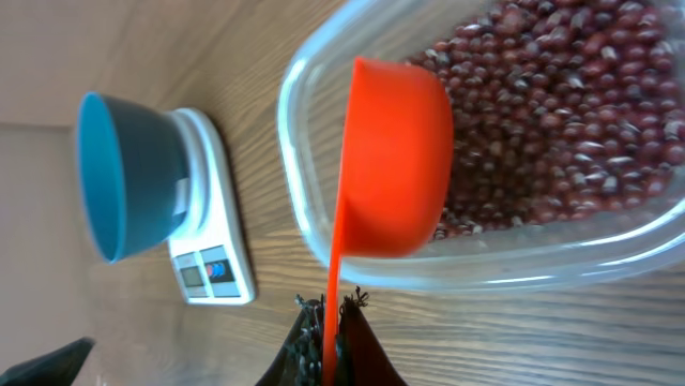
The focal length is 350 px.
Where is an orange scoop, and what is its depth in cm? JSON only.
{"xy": [396, 160], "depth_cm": 9.8}
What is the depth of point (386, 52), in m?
0.17
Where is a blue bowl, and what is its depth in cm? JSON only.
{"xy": [132, 153], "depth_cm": 28.8}
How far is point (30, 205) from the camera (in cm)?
87.8
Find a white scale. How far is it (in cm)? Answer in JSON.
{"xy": [210, 262], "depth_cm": 37.0}
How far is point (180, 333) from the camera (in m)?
0.51
